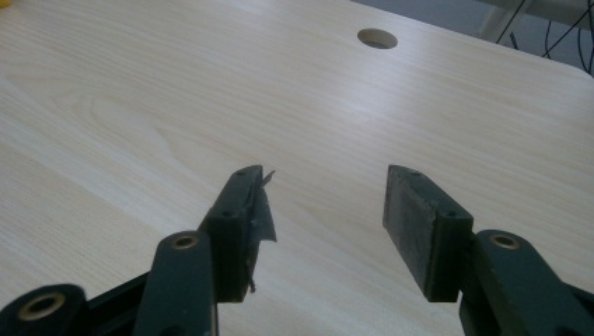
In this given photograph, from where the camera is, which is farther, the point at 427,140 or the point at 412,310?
the point at 427,140

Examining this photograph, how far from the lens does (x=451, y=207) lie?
74mm

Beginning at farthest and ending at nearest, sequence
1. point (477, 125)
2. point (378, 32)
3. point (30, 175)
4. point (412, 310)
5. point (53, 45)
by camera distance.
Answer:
1. point (378, 32)
2. point (53, 45)
3. point (477, 125)
4. point (30, 175)
5. point (412, 310)

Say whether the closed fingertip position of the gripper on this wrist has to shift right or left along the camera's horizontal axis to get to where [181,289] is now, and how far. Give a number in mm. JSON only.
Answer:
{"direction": "left", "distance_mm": 30}

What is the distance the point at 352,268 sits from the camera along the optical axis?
0.624 ft

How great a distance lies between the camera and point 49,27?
33.1cm

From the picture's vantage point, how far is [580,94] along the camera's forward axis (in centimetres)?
32.7

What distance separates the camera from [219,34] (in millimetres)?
348

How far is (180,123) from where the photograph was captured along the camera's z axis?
0.256 metres

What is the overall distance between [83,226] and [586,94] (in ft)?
1.587

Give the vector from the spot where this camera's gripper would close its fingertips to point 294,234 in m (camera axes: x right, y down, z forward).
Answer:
(-0.010, 0.038, 0.089)

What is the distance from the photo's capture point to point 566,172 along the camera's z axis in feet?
0.833

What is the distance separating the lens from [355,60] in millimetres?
335

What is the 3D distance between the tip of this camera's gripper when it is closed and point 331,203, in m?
0.109

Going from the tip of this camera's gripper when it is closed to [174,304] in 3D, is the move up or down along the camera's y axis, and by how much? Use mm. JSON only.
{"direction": "down", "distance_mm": 17}

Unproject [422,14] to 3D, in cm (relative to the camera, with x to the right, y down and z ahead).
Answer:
(73.4, -89.3, 176.4)

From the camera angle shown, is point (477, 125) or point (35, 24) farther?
point (35, 24)

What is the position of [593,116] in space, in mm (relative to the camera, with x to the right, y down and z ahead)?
(297, -51, 303)

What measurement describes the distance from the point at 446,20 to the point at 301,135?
1904 millimetres

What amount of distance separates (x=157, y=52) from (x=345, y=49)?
0.670 feet

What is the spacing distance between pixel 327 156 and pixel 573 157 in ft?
0.720

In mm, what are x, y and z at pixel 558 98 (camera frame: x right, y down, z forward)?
(276, -73, 319)

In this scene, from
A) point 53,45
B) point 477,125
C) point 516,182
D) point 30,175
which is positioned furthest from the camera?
point 53,45

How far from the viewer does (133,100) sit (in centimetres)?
27.0

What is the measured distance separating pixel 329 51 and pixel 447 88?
0.132 m

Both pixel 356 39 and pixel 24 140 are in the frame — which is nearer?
pixel 24 140

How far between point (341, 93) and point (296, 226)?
0.152m
